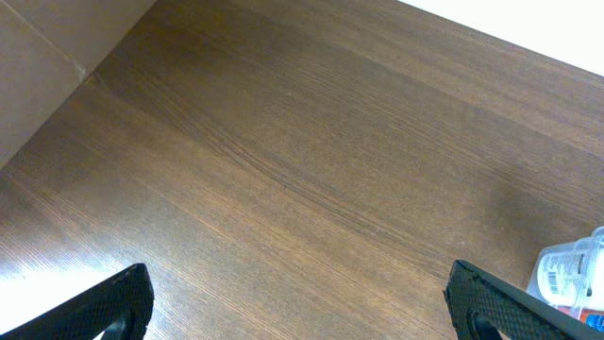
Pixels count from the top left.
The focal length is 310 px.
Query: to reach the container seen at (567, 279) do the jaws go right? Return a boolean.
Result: true
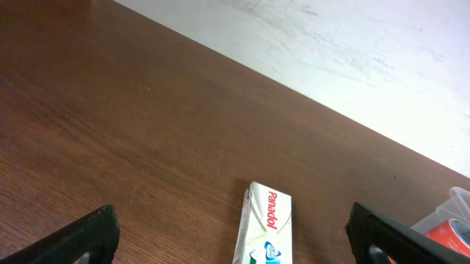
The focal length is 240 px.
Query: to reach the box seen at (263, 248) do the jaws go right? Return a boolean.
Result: true
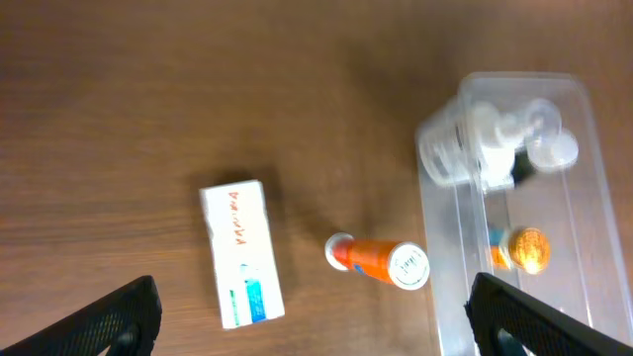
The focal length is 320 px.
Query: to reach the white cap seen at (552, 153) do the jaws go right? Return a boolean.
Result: true
